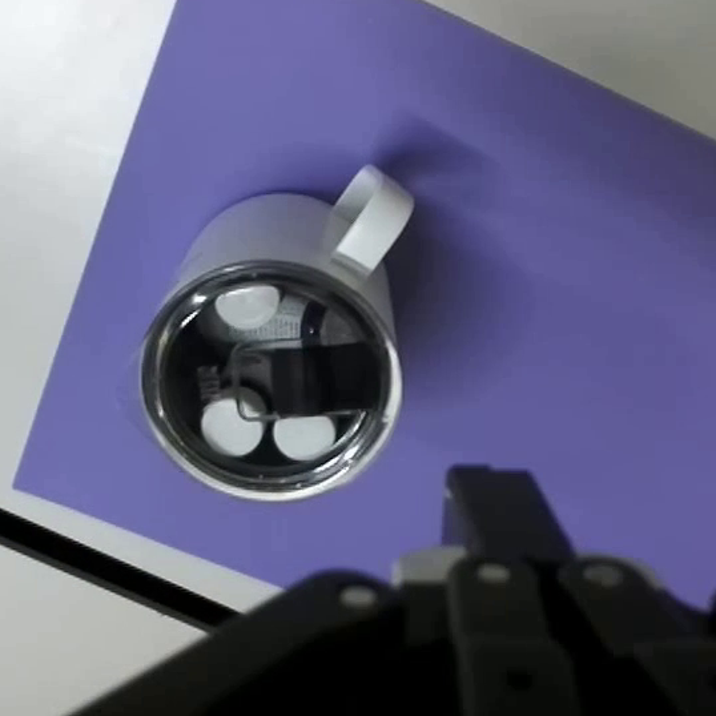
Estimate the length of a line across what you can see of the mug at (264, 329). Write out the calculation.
True size ≈ 7.7 cm
Edges: (152, 323), (396, 337)
Size in the image = √((396 − 152)² + (337 − 323)²) = 244 px
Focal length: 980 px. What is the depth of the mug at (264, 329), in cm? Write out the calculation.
Distance from the camera = focal length × true size / size in the image = 980 × 7.7 / 244 = 30.9 cm
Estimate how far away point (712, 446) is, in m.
0.429
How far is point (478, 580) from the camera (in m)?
0.127
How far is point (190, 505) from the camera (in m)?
0.448
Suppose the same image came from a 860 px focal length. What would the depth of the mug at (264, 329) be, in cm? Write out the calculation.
Distance from the camera = focal length × true size / size in the image = 860 × 7.7 / 244 = 27.1 cm
